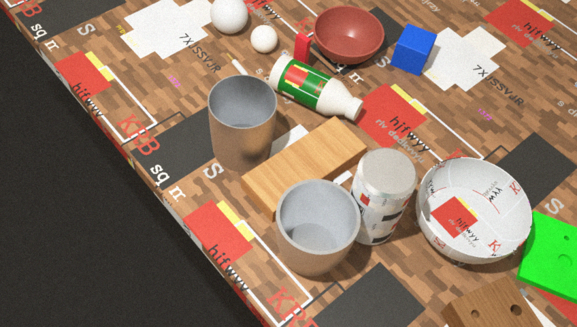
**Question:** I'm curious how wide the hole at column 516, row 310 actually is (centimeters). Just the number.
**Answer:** 1.3

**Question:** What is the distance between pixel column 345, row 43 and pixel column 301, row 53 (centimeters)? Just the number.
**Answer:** 10.4

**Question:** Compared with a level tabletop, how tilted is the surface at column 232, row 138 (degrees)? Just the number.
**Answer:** 89

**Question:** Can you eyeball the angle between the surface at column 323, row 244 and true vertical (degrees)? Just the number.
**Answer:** 90

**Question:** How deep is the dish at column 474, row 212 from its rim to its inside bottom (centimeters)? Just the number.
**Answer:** 4.5

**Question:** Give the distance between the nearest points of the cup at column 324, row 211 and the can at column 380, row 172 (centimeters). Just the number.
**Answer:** 0.4

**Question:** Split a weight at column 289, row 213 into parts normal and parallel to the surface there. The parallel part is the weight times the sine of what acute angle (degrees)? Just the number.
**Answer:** 82

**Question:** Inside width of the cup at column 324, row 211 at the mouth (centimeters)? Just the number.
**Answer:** 8.4

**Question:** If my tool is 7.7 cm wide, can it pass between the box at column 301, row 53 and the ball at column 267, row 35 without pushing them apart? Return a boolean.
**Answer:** false

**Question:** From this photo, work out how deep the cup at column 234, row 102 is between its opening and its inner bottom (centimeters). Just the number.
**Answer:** 9.5

